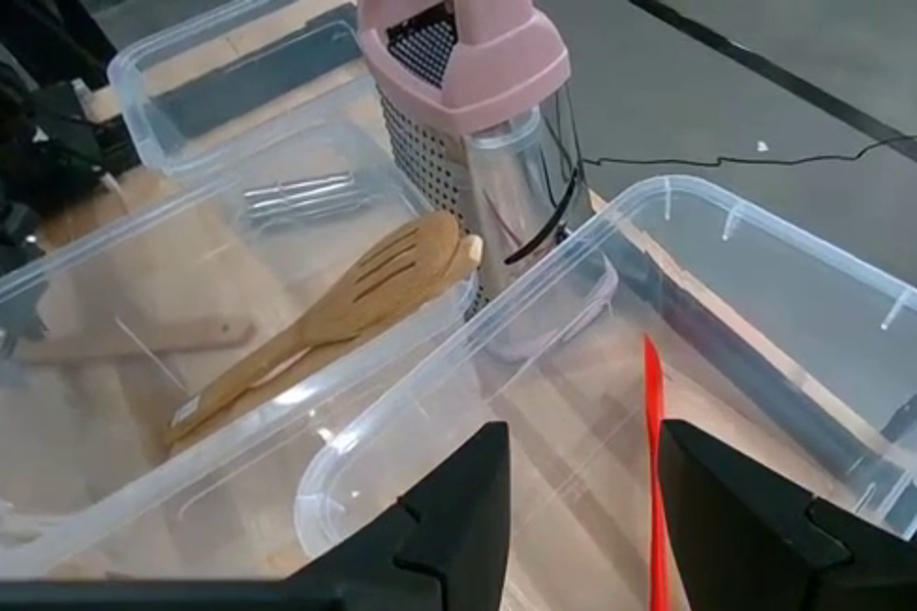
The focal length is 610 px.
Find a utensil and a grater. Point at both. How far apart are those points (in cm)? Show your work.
Utensil: pixel (384, 284), depth: about 31.0 cm
Grater: pixel (468, 62), depth: about 27.2 cm
Offset across the image: about 10.7 cm
Depth offset = 31.0 - 27.2 = 3.8 cm
Straight-line distance = sqrt(offset across the image^2 + depth offset^2) = sqrt(10.7^2 + 3.8^2) = 11.4 cm
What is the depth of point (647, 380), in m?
0.394
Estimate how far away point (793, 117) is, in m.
1.841
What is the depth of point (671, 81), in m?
2.011
